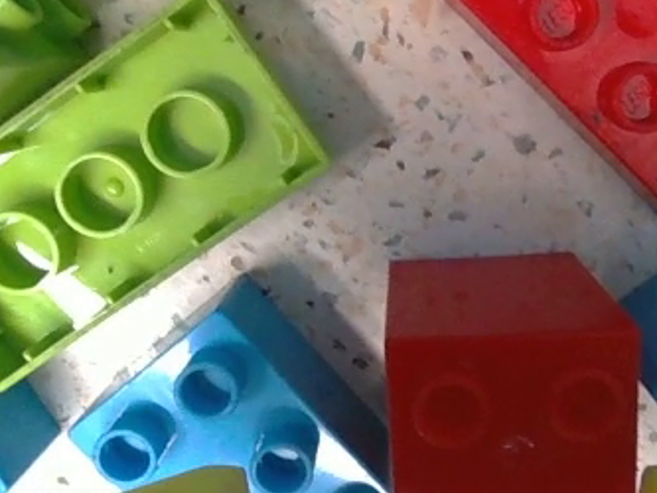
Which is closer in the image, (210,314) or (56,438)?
(210,314)

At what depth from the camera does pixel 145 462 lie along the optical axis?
125mm

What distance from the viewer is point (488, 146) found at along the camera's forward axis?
0.409ft

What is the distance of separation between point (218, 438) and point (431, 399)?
42mm

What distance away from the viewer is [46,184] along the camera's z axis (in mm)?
124

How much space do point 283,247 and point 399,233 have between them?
0.064 feet

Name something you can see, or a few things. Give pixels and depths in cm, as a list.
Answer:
- small red lego (508,397): 9.4 cm
- long red lego (636,22): 10.0 cm

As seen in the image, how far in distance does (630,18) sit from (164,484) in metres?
0.082

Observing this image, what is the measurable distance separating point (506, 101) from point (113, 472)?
0.083 metres

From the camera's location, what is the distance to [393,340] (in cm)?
9.5

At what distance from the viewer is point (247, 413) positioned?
120 millimetres

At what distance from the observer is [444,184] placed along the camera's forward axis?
0.127 metres

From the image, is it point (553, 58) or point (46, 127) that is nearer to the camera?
point (553, 58)

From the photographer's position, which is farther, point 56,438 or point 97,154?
point 56,438

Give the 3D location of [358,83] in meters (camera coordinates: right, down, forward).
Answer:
(0.005, -0.026, 0.124)

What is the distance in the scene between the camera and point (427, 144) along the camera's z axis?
0.412 feet

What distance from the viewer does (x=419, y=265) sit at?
0.125 metres

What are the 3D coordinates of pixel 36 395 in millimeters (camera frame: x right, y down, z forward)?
(-50, 26, 142)
